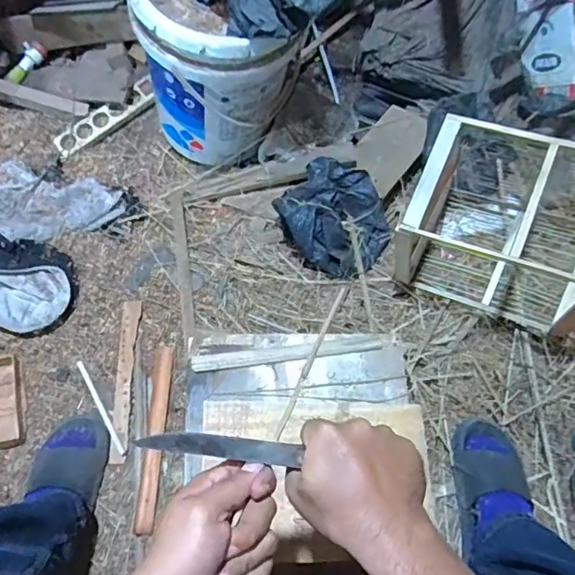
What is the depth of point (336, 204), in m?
0.968
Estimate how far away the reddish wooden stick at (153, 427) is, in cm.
90.8
